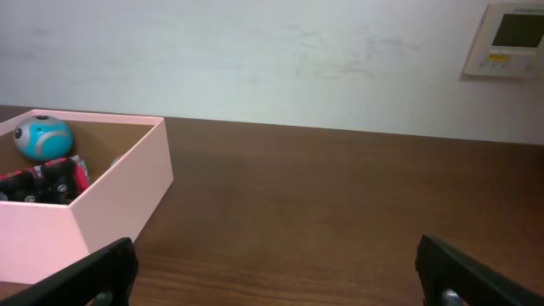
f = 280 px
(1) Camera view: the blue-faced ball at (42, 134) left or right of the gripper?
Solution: To bring the tool in line with the blue-faced ball at (42, 134), nudge it left.
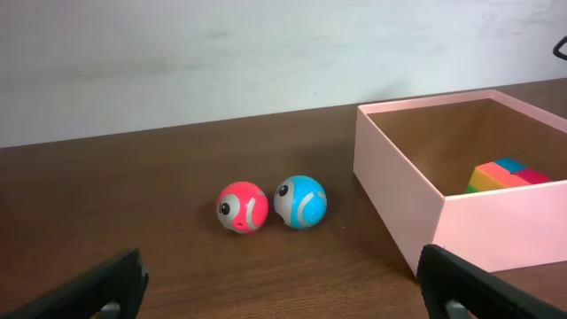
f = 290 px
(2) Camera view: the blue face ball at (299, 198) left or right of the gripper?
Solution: To bring the tool in line with the blue face ball at (299, 198), nudge it right.
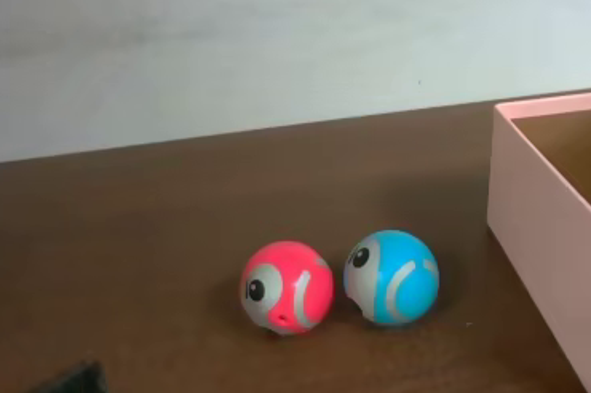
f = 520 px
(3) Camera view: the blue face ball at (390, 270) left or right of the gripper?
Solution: To bring the tool in line with the blue face ball at (390, 270), nudge it right.
